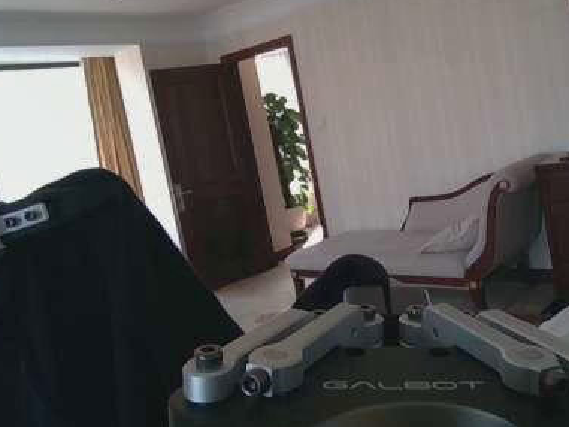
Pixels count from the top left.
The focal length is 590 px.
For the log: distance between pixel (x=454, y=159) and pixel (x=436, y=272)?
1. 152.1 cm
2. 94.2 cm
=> 2
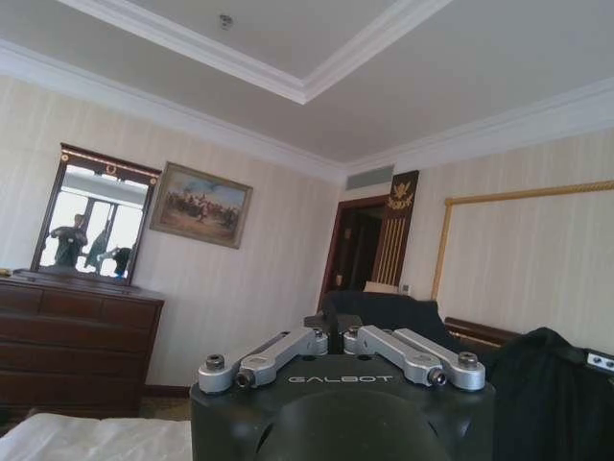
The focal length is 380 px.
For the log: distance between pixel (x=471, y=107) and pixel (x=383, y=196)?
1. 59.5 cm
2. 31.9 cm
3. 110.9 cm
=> 3
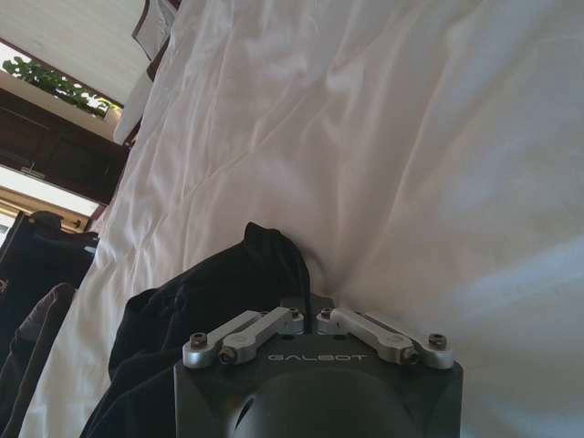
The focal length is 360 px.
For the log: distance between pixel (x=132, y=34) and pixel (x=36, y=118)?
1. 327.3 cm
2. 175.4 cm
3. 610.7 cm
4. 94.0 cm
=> 2
